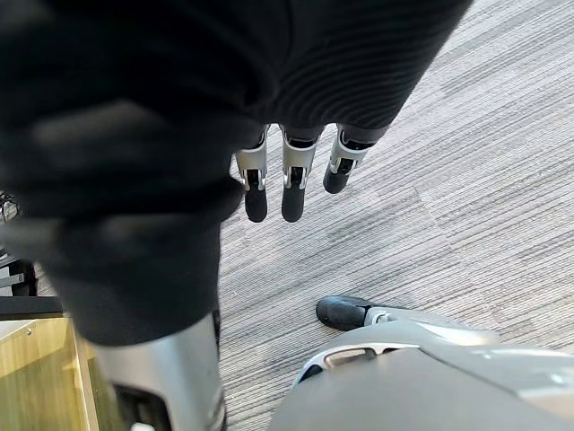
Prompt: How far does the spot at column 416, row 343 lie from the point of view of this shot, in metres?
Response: Somewhere near 0.15 m.

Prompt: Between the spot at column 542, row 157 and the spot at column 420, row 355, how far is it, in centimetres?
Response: About 55 cm, straight-line.

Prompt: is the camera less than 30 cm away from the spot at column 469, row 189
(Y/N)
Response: N

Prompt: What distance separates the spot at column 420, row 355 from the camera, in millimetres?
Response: Around 139 mm.

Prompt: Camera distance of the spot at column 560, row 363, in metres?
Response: The camera is 0.12 m from the spot at column 560, row 363.

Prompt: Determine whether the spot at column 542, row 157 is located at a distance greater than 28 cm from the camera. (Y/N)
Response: Y

